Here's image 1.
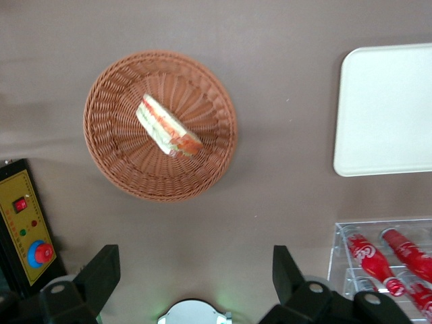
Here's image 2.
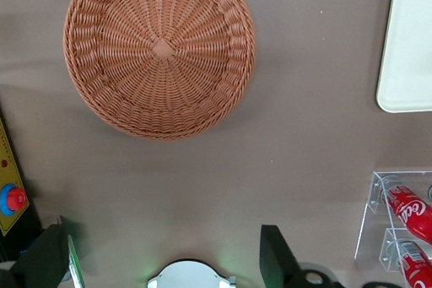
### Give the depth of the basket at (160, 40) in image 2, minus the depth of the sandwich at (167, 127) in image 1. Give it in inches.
3.3 inches

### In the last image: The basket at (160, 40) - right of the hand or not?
No

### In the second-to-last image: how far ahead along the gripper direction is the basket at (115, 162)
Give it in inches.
Approx. 15.2 inches

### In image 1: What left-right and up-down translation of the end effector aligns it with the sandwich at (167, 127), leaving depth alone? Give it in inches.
Left: 2.8 inches and up: 2.7 inches

